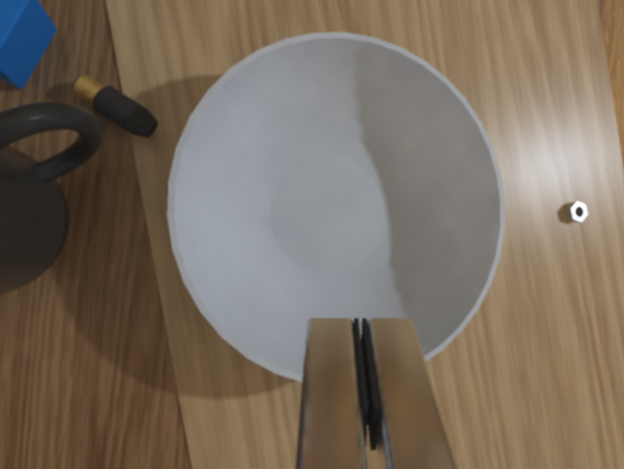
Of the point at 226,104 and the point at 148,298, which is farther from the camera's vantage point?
the point at 148,298

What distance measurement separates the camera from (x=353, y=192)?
277 millimetres

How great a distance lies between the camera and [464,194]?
0.266 meters

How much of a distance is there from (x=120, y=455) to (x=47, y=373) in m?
0.059

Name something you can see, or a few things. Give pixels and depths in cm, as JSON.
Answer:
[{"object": "block", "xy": [0, 25], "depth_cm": 20.6}, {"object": "bowl", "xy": [334, 198], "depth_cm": 27.4}, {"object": "nut", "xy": [579, 214], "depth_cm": 31.9}, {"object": "plug", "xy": [116, 107], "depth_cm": 23.5}]

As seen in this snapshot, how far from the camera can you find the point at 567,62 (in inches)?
12.72

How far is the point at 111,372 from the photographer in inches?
9.73

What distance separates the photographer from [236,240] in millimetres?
252

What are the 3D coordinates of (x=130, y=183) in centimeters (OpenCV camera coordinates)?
(-10.0, -2.8, 25.2)

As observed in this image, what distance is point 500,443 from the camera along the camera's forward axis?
302mm

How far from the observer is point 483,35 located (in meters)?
0.306

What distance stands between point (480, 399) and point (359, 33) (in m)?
0.255

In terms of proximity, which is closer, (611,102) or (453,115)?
(453,115)

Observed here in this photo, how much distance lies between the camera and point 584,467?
318 mm

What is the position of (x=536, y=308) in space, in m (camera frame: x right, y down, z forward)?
(0.160, 0.052, 0.311)

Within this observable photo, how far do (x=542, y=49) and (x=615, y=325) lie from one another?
0.696 ft

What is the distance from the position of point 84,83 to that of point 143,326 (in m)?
0.131
